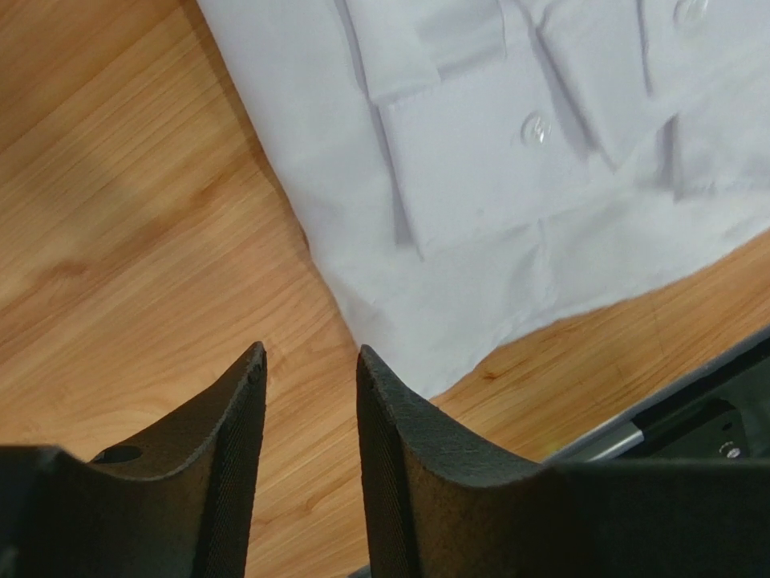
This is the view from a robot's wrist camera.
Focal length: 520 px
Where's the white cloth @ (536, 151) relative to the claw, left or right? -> Right.
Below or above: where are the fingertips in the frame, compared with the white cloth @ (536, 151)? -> Below.
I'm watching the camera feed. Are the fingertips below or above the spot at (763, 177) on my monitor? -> Below.
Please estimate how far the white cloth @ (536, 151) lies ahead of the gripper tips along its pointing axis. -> 9.2 cm.
